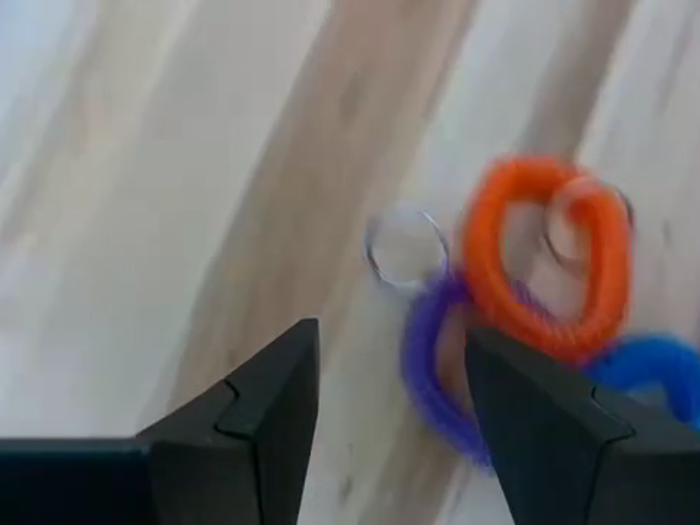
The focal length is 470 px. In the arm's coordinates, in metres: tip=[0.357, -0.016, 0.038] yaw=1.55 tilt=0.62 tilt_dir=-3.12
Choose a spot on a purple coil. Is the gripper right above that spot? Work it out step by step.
Purple coil: pixel (441, 363)
Going straight down, the gripper lands at: (387, 357)
Gap right in the picture ≈ 0.015 m
Gap up in the picture ≈ -0.002 m
Picture right, in the arm's axes = (cos(yaw), sin(yaw)) = (cos(1.55), sin(1.55)) = (0.021, 1.000)
Picture up, in the arm's axes = (-sin(yaw), cos(yaw)) = (-1.000, 0.021)
Move = gap right × picture right + gap up × picture up = 0.015 × (0.021, 1.000) + (-0.002) × (-1.000, 0.021) = (0.002, 0.015) m
Goal = tip + move = (0.357, -0.016) + (0.002, 0.015) = (0.359, -0.001) m
Distance to move = √(0.002² + 0.015²) = 0.015 m
Lined up (within 0.02 m)? 0.015 < 0.02, so yes
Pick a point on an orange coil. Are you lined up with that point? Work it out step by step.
Orange coil: pixel (543, 255)
Going straight down, the gripper lands at: (387, 357)
Gap right in the picture ≈ 0.044 m
Gap up in the picture ≈ 0.028 m
Picture right, in the arm's axes = (cos(yaw), sin(yaw)) = (cos(1.55), sin(1.55)) = (0.021, 1.000)
Picture up, in the arm's axes = (-sin(yaw), cos(yaw)) = (-1.000, 0.021)
Move = gap right × picture right + gap up × picture up = 0.044 × (0.021, 1.000) + 0.028 × (-1.000, 0.021) = (-0.027, 0.045) m
Goal = tip + move = (0.357, -0.016) + (-0.027, 0.045) = (0.330, 0.029) m
Distance to move = √((-0.027)² + 0.045²) = 0.052 m
Lined up (within 0.02 m)? 0.052 ≥ 0.02, so no
